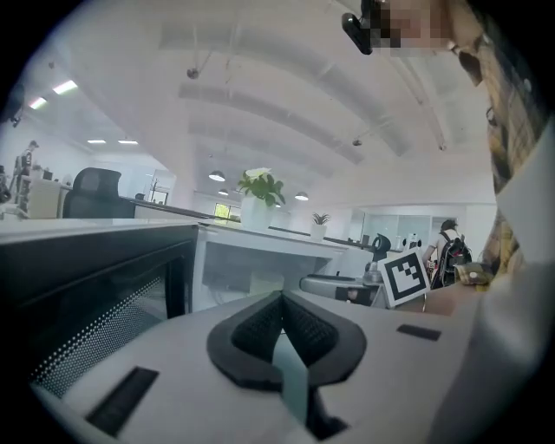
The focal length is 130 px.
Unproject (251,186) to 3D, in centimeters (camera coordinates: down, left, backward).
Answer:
(-8.1, 6.0, -28.2)

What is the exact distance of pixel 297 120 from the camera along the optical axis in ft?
8.918

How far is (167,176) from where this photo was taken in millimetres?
3748

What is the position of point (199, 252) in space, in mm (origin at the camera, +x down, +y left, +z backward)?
(51, 136, -200)

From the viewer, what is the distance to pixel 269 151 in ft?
12.943

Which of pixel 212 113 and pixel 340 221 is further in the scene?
pixel 340 221

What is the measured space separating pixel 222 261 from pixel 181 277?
312mm

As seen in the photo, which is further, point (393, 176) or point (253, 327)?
point (393, 176)

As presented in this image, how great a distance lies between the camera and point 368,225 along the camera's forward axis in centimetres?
463.8

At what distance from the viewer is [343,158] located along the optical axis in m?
3.661

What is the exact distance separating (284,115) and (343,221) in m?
3.916

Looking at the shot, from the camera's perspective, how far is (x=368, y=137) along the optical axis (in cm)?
251.2

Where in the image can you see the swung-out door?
(95, 277)

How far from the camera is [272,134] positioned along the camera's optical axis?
3.309 metres

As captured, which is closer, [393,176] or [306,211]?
[393,176]

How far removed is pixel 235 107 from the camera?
8.206 feet

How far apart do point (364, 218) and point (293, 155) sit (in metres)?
3.667

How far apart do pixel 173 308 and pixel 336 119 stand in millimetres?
3650
